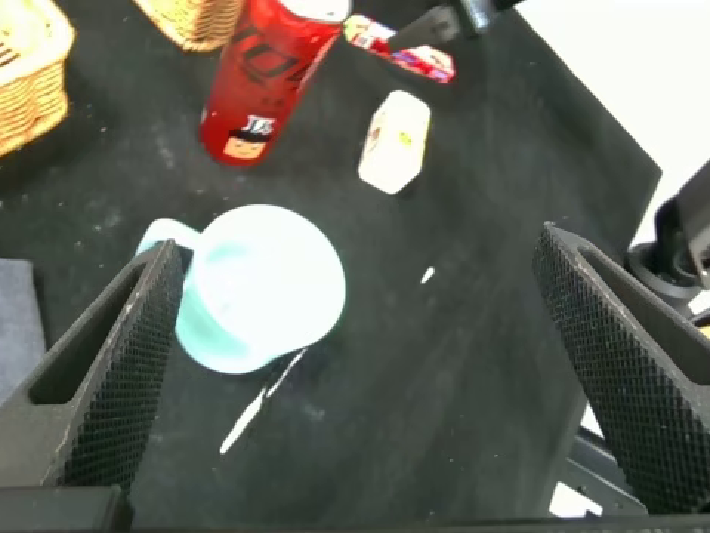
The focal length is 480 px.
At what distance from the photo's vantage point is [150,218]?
315 millimetres

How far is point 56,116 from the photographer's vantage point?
11.85 inches

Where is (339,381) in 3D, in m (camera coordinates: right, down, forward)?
(-0.012, 0.082, 0.342)

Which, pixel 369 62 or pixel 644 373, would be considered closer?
pixel 644 373

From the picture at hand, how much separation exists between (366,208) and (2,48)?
0.286 meters

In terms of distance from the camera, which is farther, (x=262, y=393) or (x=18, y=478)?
(x=262, y=393)

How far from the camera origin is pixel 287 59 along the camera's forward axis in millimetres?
277

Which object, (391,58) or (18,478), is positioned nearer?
(18,478)

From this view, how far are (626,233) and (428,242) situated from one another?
1.095 ft

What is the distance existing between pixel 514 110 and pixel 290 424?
1.569 ft

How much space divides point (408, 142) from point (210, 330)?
0.258 metres

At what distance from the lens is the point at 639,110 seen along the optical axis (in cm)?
74.7

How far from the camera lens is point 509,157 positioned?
1.831ft

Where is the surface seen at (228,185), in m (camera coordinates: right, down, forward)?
(-0.096, -0.061, 0.357)

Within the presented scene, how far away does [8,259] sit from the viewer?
0.246 m

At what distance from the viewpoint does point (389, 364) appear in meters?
0.369

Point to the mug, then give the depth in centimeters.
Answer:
(258, 289), 23.6 centimeters

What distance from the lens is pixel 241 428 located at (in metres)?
0.294
